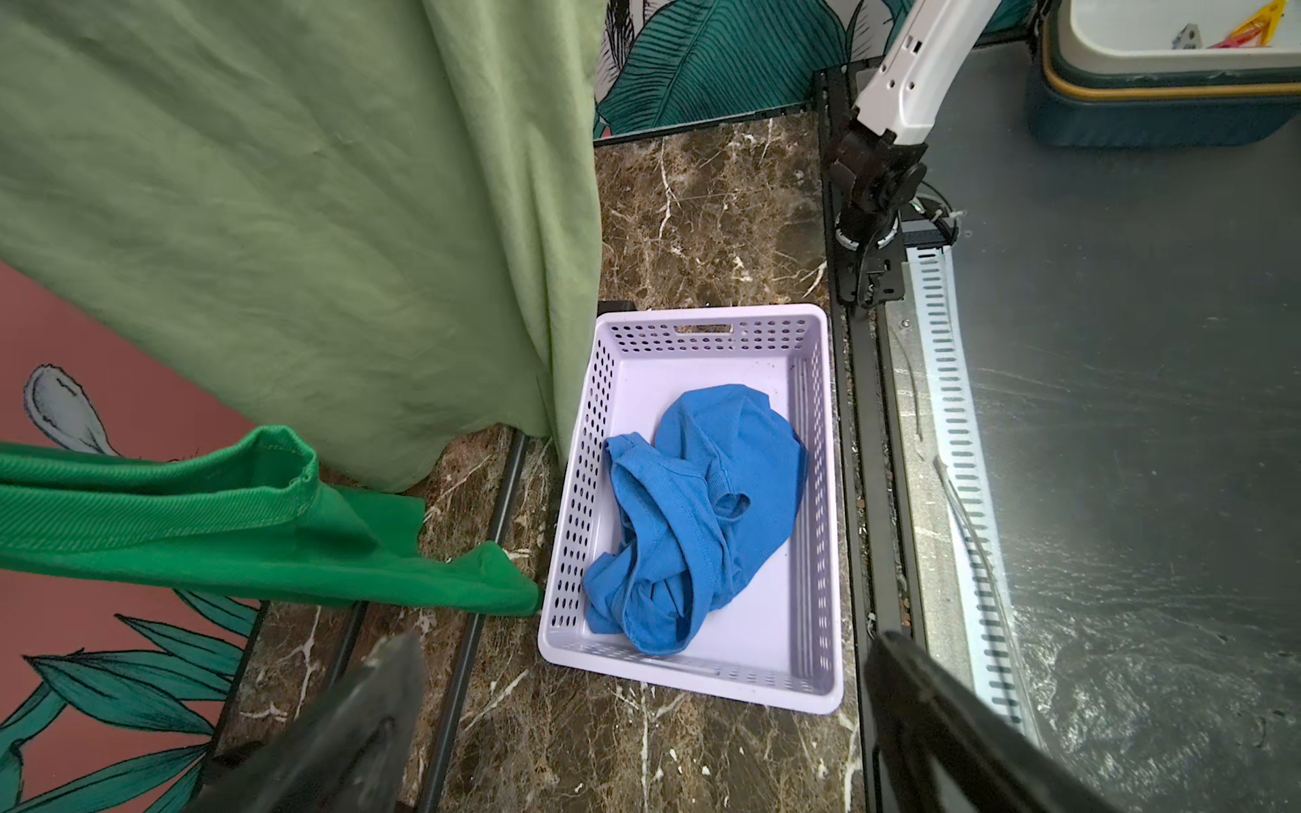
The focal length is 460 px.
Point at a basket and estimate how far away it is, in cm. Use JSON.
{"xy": [761, 653], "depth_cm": 43.2}
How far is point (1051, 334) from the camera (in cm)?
48.0
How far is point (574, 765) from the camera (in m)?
0.440
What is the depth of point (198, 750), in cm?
54.9
